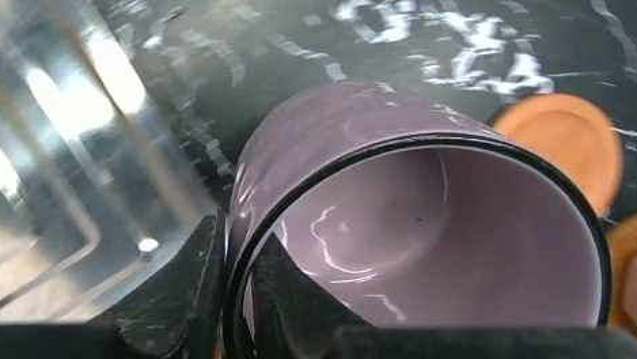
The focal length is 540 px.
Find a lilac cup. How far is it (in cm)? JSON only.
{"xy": [432, 223], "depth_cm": 18.3}
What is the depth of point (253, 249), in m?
0.112
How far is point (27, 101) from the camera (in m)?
0.282
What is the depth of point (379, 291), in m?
0.180
